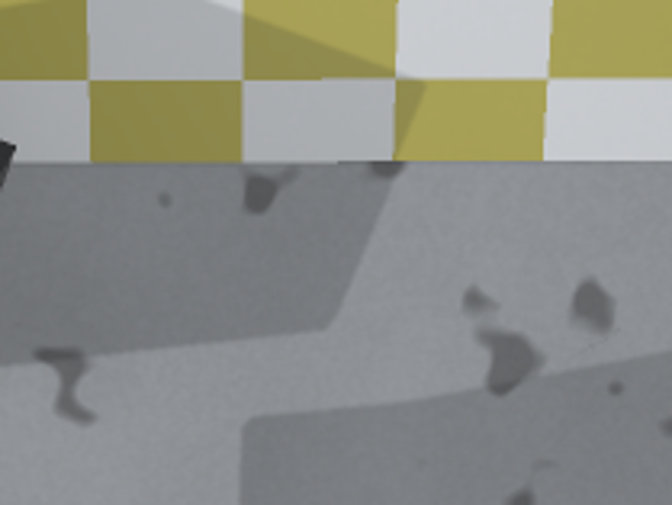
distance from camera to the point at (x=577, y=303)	123 mm
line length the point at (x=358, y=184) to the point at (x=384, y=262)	8 mm
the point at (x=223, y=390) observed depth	122 mm
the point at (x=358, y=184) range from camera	118 mm
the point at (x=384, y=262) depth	120 mm
